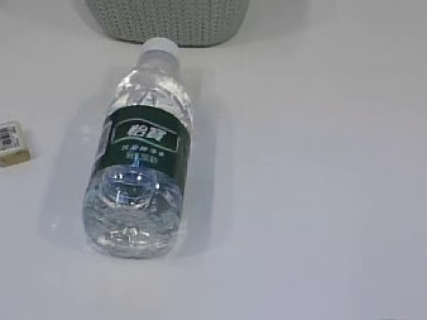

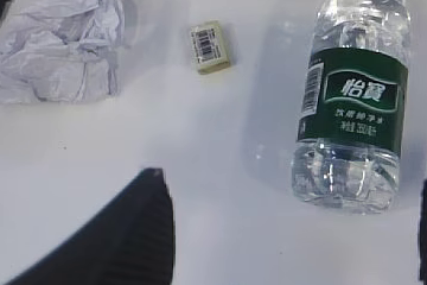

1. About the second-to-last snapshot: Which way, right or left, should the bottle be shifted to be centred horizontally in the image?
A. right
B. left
A
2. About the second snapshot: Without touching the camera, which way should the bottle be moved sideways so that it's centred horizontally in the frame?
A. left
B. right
A
